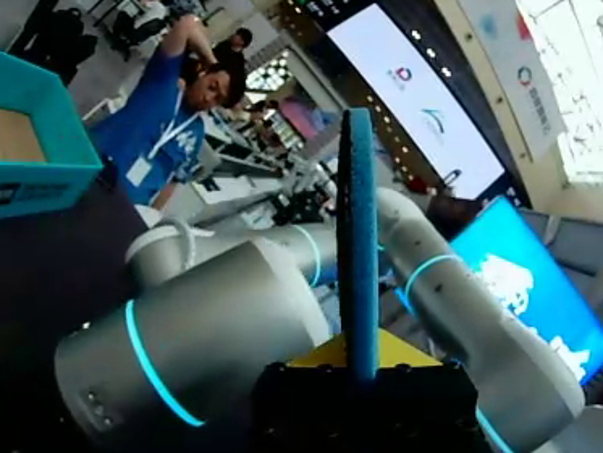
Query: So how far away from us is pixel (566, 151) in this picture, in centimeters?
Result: 599.2 cm.
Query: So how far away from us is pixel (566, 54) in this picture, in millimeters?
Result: 4734 mm.
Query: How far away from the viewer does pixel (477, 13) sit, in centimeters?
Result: 532.7 cm.
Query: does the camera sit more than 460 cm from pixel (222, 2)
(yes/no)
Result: Yes.
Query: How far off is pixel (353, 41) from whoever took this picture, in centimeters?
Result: 694.3 cm.
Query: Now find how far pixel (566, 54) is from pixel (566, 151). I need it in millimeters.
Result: 2358 mm.
